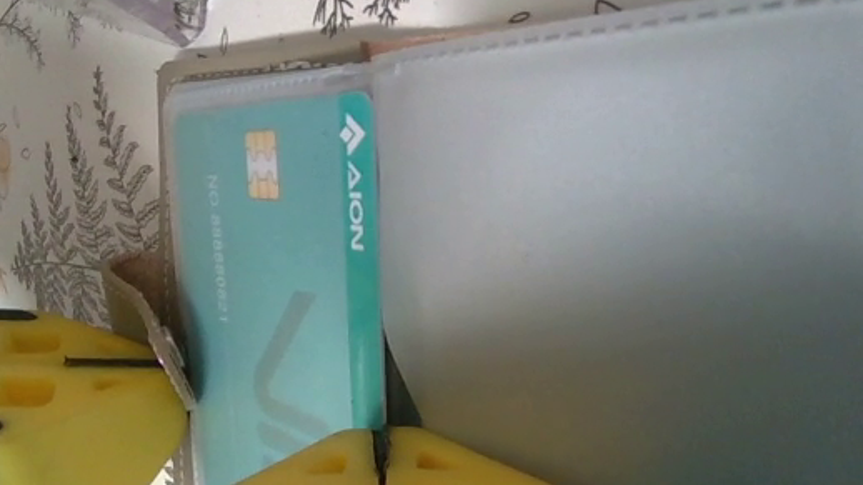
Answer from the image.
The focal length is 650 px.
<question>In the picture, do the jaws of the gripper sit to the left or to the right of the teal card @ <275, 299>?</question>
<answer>right</answer>
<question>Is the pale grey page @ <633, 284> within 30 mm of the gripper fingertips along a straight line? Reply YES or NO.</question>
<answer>NO</answer>
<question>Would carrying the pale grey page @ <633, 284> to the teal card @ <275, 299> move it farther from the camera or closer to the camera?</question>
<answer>farther</answer>
